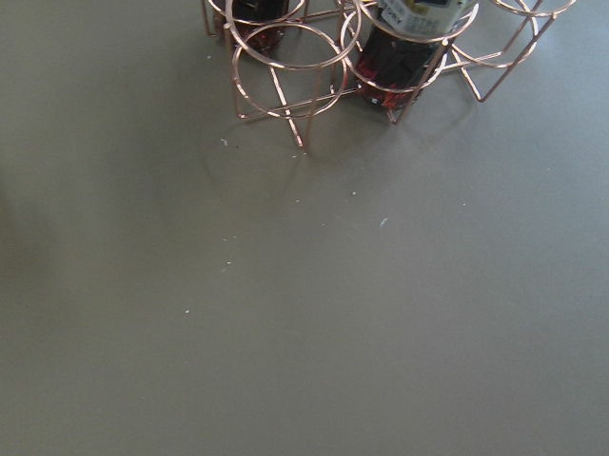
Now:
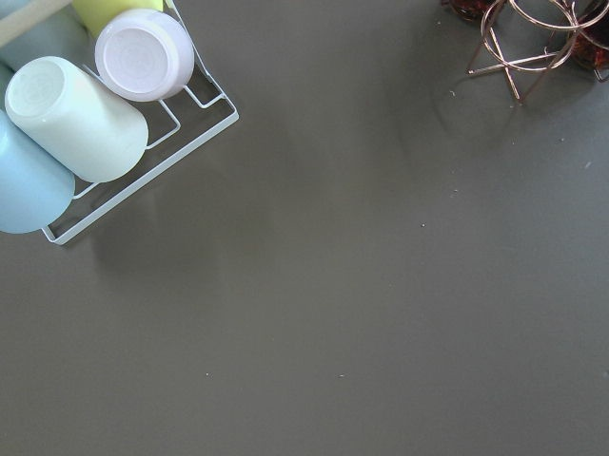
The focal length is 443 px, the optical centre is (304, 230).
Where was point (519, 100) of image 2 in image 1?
[302, 148]
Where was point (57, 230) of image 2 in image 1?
out of view
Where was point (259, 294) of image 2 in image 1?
out of view
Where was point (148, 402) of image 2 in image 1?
out of view
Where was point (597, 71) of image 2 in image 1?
[390, 113]
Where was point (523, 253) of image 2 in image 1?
[311, 339]
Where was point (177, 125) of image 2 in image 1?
out of view
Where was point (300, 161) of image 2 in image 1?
[20, 239]
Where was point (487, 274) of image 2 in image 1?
[267, 371]
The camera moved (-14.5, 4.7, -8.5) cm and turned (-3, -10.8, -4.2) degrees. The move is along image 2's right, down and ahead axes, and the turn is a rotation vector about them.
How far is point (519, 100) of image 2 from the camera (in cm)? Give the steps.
In image 1: (302, 148)
Lens distortion: small
With the camera's turn undone = (302, 148) rotated by (3, 10.8, 4.2) degrees = (394, 125)
Shift in x = 394 - 519 = -125 px
Pixels from centre = 394 - 304 = 90 px
Depth = (focal length * move right - pixels from centre * move ahead) / shift = (443 * (-14.5) - 90 * (-8.5)) / (-125) = (-6423.5 - (-765)) / (-125) = -5658.5 / (-125) = 45.3 cm
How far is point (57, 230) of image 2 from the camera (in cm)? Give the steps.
In image 1: out of view, so can't triangulate
Depth by eye ~ 45.6 cm
